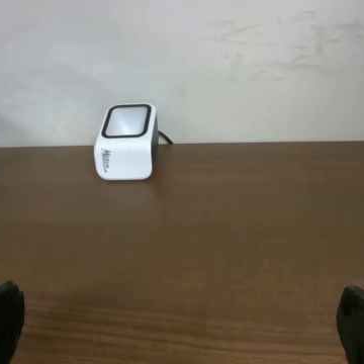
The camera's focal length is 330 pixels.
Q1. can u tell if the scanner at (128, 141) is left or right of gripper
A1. left

